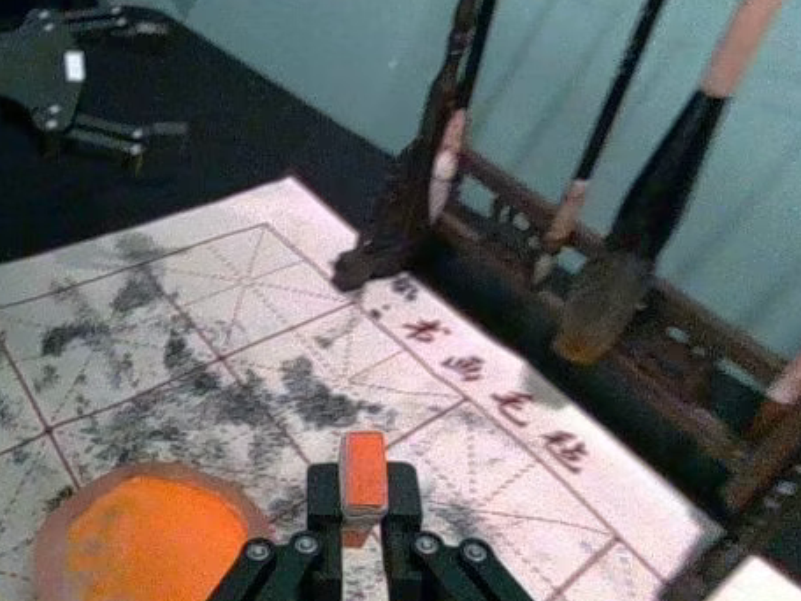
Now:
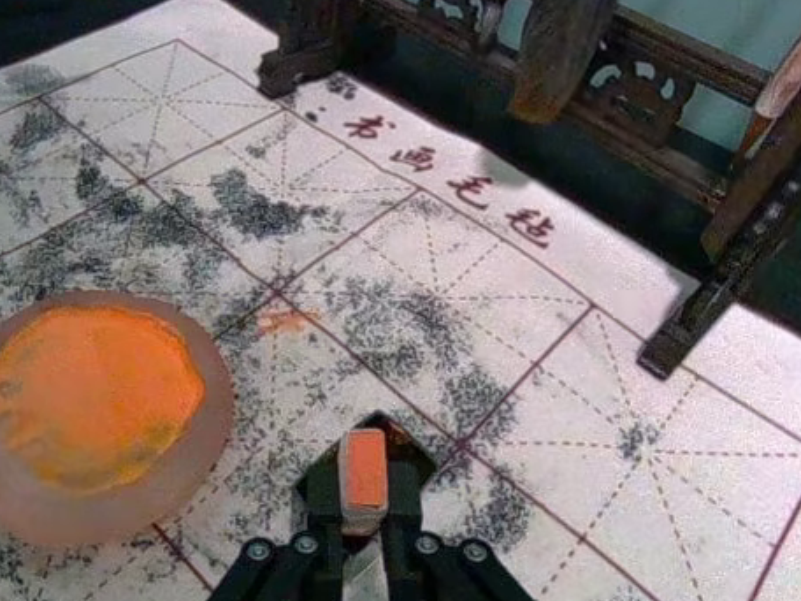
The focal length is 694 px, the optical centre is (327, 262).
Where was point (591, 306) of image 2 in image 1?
[615, 539]
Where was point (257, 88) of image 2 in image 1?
[330, 280]
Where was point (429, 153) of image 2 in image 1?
[478, 364]
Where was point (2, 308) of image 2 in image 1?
[89, 465]
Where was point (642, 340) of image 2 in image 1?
[661, 580]
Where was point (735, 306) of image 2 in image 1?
[753, 559]
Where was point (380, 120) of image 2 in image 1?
[436, 325]
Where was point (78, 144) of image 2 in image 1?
[170, 315]
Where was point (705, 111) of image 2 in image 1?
hidden
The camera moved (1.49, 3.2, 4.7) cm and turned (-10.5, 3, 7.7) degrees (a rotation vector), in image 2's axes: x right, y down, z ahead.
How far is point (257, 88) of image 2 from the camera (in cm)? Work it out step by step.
Match in image 1: (330, 280)
Lens distortion: small
Corrected for the turn = (330, 280) rotated by (10.5, -3, -7.7) degrees = (287, 154)
Parallax in y = 154 - 88 = 66 px
Pixels from centre = 154 - 262 = -108 px
Depth = (focal length * move down - pixels from centre * move ahead) / parallax = (694 * 3.2 - (-108) * 4.7) / 66 = (2220.8 - (-507.6)) / 66 = 2728.4 / 66 = 41.3 cm
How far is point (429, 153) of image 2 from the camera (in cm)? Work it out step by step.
Match in image 1: (478, 364)
Lens distortion: small
Corrected for the turn = (478, 364) rotated by (10.5, -3, -7.7) degrees = (443, 218)
Parallax in y = 218 - 153 = 65 px
Pixels from centre = 218 - 262 = -44 px
Depth = (focal length * move down - pixels from centre * move ahead) / parallax = (694 * 3.2 - (-44) * 4.7) / 65 = (2220.8 - (-206.8)) / 65 = 2427.6 / 65 = 37.3 cm
